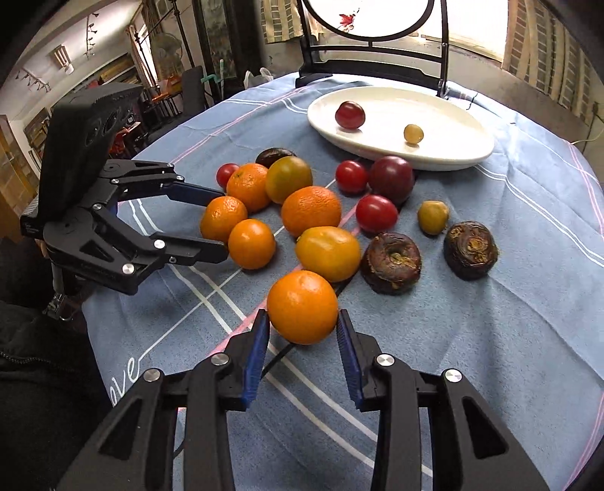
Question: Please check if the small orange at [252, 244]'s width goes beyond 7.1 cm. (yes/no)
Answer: No

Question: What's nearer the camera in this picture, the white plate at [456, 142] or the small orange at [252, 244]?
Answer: small orange

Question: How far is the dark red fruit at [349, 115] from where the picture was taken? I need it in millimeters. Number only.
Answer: 242

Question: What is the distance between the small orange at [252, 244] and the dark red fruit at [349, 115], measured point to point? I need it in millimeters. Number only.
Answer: 209

